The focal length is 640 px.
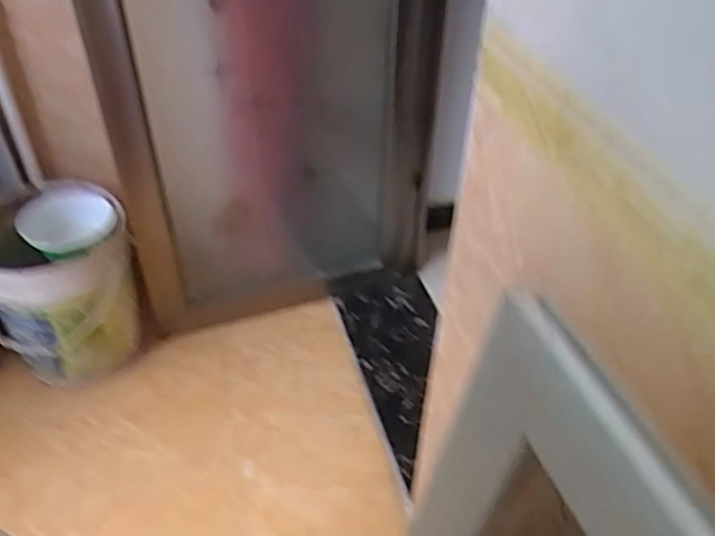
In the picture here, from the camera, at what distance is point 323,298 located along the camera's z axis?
5.271ft

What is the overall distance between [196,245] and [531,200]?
3.099 feet

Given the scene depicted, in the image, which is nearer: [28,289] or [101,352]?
[28,289]

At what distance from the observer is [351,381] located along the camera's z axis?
144.9 centimetres

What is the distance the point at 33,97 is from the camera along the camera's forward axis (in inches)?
52.59

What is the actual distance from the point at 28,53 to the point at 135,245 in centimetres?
42.4

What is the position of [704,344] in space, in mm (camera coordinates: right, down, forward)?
(233, 52, 418)

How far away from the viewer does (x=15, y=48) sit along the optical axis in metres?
1.282

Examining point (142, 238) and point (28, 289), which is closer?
point (28, 289)

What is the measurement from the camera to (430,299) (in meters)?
1.679

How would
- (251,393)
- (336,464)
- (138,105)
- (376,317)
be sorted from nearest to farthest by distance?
(138,105) < (336,464) < (251,393) < (376,317)

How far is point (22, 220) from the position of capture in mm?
1291

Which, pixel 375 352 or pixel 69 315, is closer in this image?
pixel 69 315

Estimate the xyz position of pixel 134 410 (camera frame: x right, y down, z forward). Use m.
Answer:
(-0.468, 0.299, 1.367)

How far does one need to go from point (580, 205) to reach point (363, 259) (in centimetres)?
113.9

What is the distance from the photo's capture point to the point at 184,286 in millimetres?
1428

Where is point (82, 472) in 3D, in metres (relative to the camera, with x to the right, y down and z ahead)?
(-0.534, 0.398, 1.268)

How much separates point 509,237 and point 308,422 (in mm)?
835

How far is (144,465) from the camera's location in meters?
1.277

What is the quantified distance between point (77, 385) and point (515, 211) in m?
1.126

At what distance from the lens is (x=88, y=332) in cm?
129.8

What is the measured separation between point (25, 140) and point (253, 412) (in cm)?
74.5

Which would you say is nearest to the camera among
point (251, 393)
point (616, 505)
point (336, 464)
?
point (616, 505)
